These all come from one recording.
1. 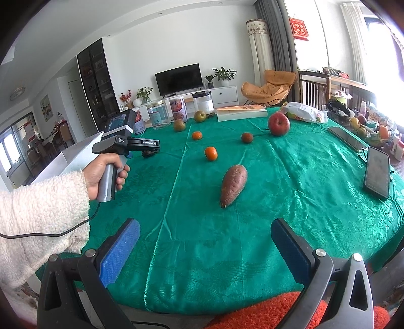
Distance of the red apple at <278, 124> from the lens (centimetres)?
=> 38.4 cm
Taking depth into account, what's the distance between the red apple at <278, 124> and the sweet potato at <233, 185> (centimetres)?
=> 26.5 cm
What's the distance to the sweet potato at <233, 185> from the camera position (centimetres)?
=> 24.2 cm
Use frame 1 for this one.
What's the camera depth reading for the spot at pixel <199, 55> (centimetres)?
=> 231.8 cm
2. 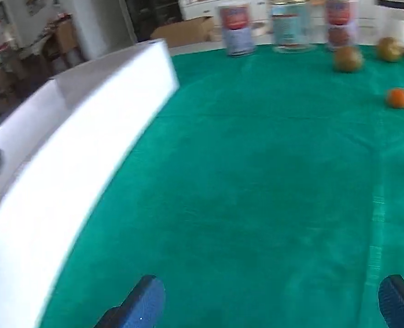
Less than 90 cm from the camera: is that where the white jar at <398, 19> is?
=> yes
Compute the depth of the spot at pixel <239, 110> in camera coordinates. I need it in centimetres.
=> 37.2 cm
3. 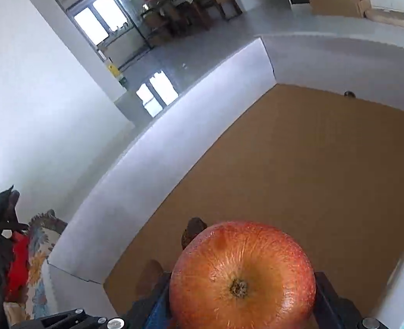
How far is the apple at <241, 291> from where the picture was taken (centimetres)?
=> 7.3 cm
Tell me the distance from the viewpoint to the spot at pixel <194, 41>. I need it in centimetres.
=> 338.1 cm
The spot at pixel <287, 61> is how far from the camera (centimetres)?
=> 35.1 cm
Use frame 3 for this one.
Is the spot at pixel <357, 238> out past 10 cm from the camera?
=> yes
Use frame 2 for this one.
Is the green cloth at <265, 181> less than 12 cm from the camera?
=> no
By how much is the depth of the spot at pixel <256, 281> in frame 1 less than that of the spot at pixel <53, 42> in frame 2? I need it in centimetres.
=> 344.1 cm
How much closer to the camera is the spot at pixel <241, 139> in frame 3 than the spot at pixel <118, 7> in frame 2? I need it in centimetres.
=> 332.5 cm
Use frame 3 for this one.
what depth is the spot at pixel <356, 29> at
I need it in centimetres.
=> 159.6 cm
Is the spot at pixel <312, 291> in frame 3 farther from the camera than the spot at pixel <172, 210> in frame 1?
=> no
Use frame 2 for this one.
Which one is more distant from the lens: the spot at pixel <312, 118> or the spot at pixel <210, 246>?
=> the spot at pixel <312, 118>
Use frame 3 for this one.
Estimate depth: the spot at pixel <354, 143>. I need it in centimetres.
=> 23.9 cm
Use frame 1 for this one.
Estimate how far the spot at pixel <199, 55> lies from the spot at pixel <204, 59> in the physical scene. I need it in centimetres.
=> 12.3 cm
